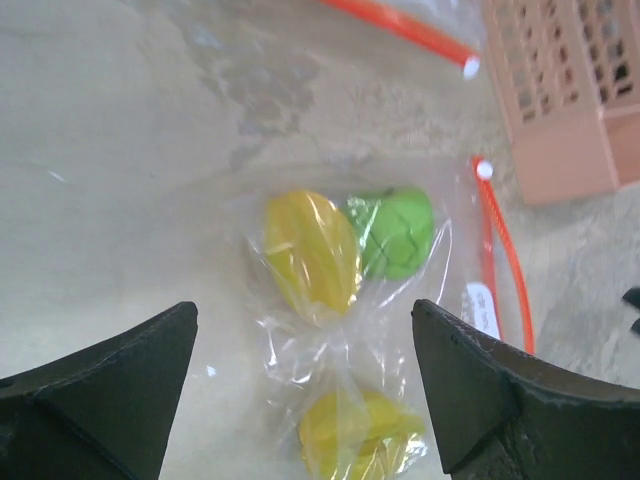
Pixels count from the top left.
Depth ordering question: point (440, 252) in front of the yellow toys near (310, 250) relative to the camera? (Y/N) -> N.
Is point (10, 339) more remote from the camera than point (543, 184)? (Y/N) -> N.
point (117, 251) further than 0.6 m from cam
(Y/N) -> N.
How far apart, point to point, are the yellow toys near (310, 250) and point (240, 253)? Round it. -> Around 0.06 m.
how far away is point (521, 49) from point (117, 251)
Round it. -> Around 0.38 m.
